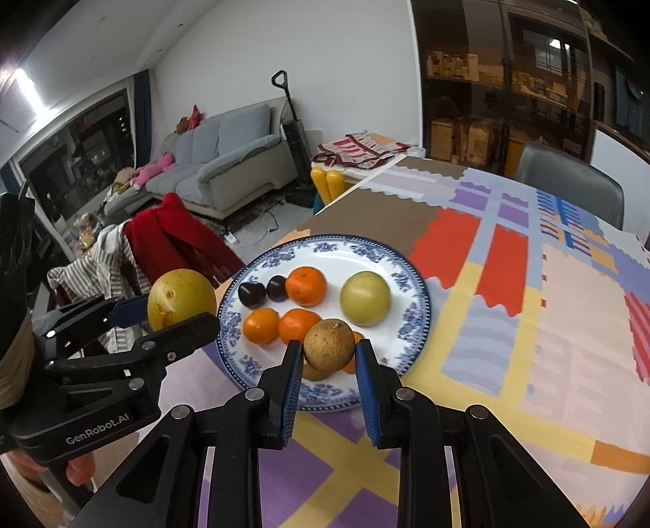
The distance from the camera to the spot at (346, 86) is 132.1 cm.
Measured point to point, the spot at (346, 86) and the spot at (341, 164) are 73.0 cm apart.
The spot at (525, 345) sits 18.5 cm from the camera.
